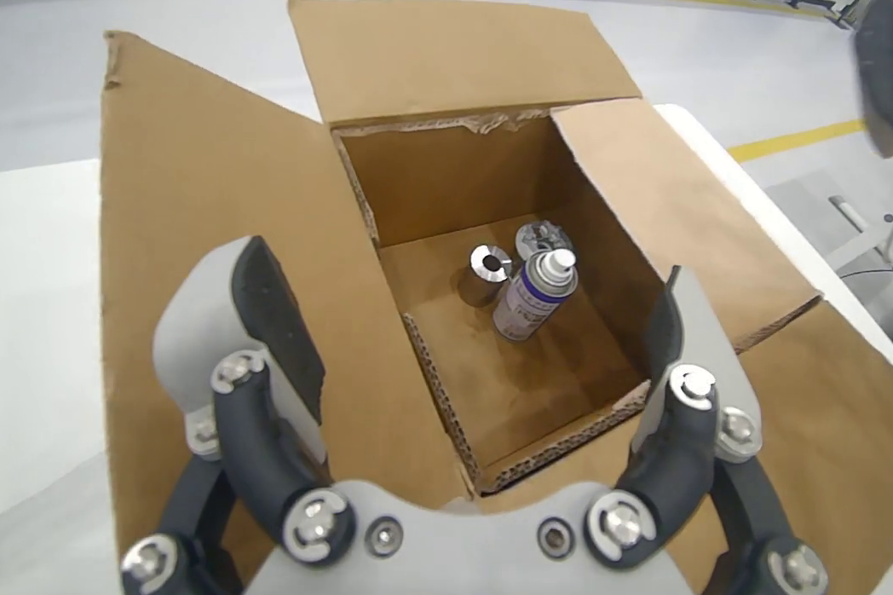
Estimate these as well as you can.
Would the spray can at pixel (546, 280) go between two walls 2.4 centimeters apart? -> No.
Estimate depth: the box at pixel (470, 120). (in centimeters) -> 32.4 centimeters.
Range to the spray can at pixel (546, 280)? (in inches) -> 12.3 inches.
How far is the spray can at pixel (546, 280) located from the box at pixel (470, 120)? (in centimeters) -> 13.9 centimeters.
